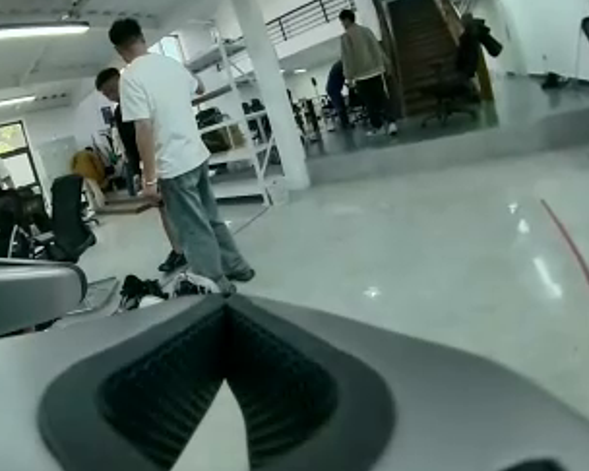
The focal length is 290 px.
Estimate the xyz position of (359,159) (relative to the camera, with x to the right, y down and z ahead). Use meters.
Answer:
(0.723, -0.792, 3.153)

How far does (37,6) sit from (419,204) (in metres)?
4.108

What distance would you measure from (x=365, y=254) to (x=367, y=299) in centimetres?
41.9

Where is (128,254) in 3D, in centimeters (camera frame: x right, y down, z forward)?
(-168.9, 27.2, 277.5)

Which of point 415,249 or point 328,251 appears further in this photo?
point 328,251

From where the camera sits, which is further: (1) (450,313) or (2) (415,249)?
(2) (415,249)

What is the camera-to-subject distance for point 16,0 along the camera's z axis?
1359mm

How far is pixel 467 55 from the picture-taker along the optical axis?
262.7 cm

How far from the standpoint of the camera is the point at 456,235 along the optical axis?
172.7 centimetres

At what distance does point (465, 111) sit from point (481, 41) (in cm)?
87.6

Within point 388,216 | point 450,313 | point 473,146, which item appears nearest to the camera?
point 450,313

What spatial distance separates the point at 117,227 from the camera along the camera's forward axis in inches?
152.64

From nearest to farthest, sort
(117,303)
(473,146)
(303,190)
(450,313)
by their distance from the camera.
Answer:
1. (450,313)
2. (117,303)
3. (473,146)
4. (303,190)

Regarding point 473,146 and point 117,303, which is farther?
point 473,146

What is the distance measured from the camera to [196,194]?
4.875 feet

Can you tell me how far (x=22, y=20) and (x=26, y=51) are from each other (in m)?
1.123

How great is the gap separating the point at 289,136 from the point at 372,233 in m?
1.721

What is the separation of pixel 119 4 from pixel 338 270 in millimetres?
3757

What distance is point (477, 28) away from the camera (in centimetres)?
245.0

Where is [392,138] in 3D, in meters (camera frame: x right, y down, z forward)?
(1.163, -1.064, 3.280)

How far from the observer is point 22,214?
47.04 inches

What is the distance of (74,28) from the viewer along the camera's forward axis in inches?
76.06

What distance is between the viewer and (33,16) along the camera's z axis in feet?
5.503
